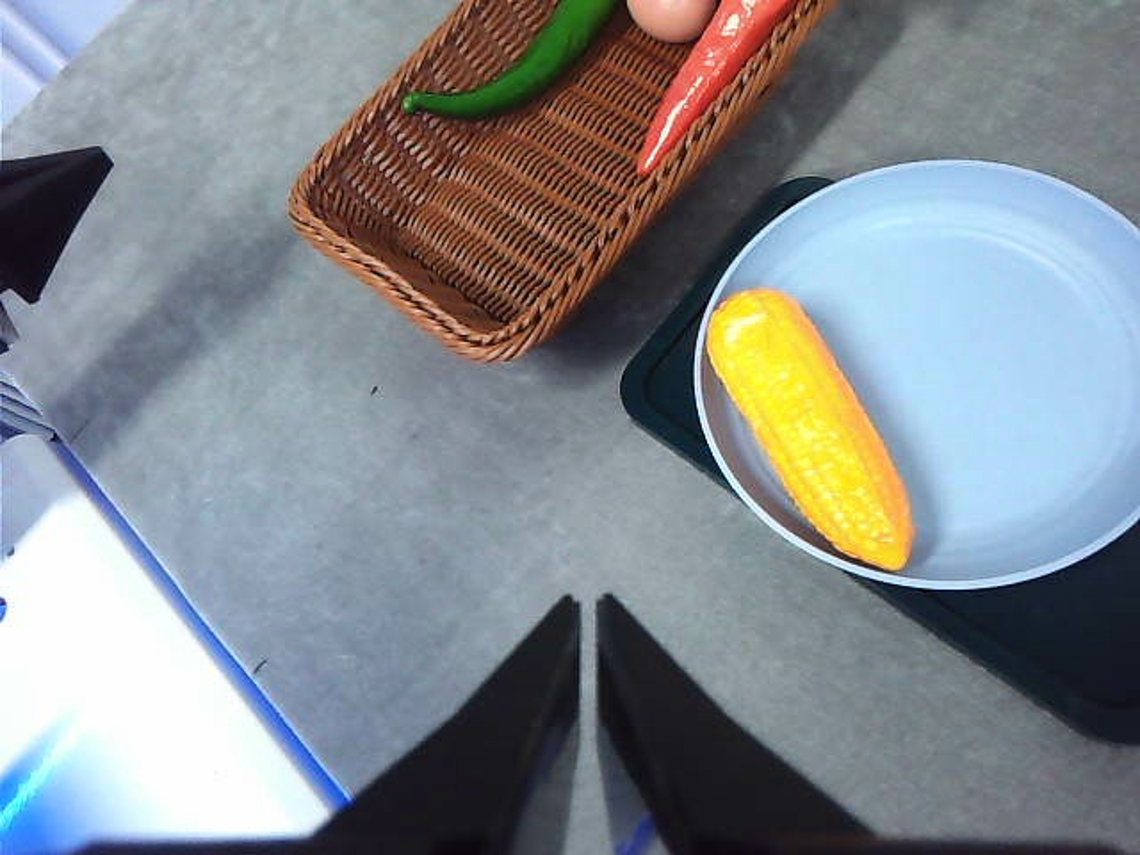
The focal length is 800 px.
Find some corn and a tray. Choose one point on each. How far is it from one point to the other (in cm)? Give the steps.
Corn: pixel (777, 369), depth ≈ 33.5 cm
Tray: pixel (1058, 636), depth ≈ 31.0 cm
Gap in the image plane ≈ 14.6 cm
Depth gap = 33.5 − 31.0 = 2.5 cm
Distance = √(gap in the image plane² + depth gap²) = √(14.6² + 2.5²) = 14.8 cm
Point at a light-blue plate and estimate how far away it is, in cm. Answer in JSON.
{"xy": [968, 289], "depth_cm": 36.8}
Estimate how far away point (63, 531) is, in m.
0.484
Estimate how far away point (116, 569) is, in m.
0.462
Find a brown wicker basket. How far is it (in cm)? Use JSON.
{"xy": [485, 223], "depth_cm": 46.7}
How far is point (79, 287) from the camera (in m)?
0.568
